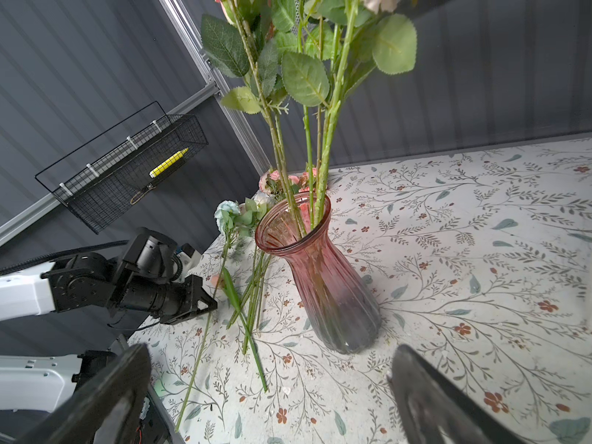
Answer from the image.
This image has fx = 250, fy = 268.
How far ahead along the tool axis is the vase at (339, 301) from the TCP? 17.3 cm.
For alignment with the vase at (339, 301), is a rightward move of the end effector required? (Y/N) Y.
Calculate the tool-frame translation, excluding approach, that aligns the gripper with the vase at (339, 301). 8.9 cm right, then 14.4 cm down.
